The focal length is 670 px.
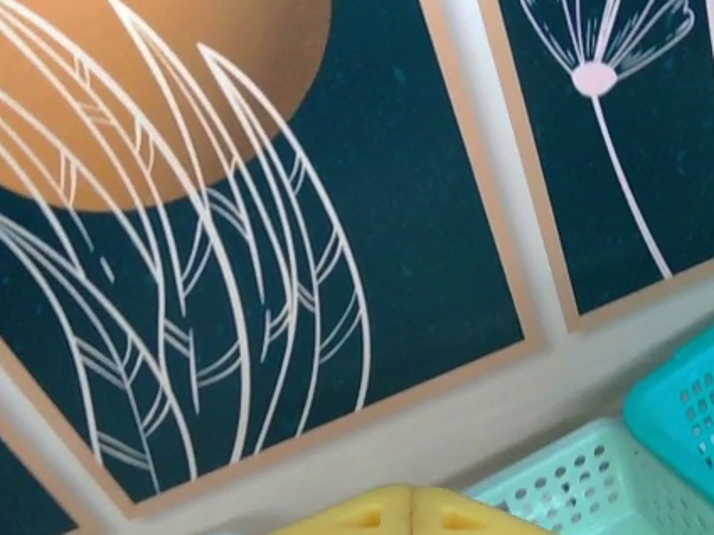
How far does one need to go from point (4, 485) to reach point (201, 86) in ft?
0.999

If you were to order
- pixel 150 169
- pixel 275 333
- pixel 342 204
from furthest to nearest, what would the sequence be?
pixel 275 333, pixel 342 204, pixel 150 169

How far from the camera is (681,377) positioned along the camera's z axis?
40.5 cm

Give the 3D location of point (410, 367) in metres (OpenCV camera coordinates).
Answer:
(0.038, 0.071, 0.472)

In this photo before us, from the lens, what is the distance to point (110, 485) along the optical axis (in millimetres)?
475

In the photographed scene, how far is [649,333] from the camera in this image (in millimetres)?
492

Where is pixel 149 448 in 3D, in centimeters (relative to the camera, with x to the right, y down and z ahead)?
(-14.3, 12.5, 46.7)

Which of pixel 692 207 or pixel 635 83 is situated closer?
pixel 635 83

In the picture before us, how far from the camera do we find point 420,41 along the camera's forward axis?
0.379 metres

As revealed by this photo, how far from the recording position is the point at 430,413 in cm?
49.0

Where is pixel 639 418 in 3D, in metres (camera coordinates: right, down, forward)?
(0.170, 0.091, 0.388)

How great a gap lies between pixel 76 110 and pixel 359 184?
0.529ft

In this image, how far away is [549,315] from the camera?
471mm

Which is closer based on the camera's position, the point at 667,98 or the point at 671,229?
the point at 667,98

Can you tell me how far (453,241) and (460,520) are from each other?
14.29 inches

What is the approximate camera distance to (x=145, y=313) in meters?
0.425

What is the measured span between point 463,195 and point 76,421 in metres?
0.294

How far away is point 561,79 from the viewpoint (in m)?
0.400

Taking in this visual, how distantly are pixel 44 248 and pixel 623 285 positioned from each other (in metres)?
0.382

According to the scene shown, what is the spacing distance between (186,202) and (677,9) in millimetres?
318

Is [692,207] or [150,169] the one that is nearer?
[150,169]

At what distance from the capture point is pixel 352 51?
0.376 meters

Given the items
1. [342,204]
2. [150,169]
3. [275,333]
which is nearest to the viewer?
[150,169]
